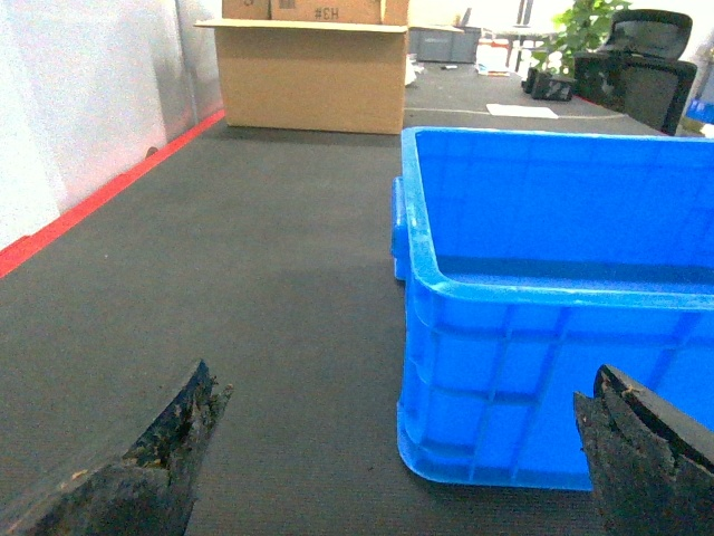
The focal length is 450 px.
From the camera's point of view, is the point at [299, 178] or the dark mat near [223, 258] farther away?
The point at [299, 178].
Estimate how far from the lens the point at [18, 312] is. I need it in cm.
47.5 cm.
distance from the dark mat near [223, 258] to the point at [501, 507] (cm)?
43.4 cm.
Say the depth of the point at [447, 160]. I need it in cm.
50.1 cm.
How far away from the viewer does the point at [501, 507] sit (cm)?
30.2 cm.
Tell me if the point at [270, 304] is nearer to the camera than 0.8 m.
Yes.
